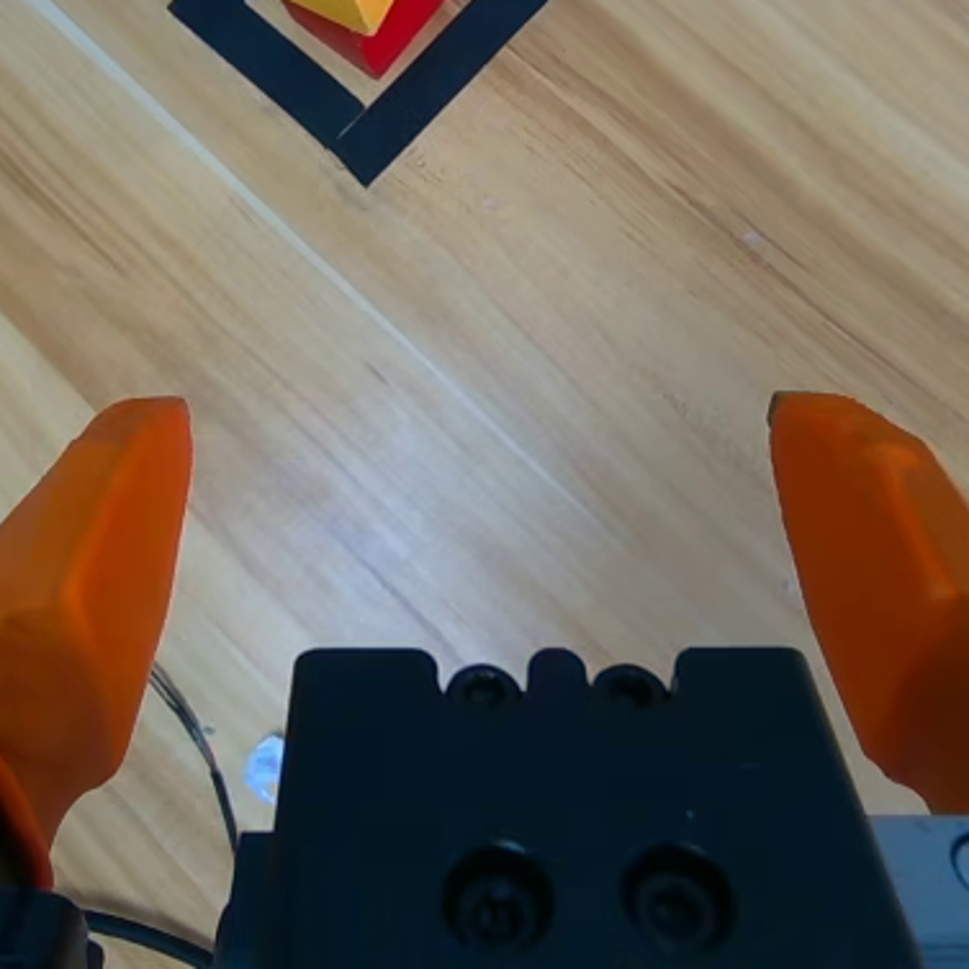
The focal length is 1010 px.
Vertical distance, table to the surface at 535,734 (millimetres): 244
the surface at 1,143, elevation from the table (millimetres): 0
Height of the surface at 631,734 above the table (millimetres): 244
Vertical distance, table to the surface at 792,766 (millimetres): 245
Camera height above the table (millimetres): 325
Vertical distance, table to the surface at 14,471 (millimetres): 0
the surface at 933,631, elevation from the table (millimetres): 214
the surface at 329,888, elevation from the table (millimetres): 255
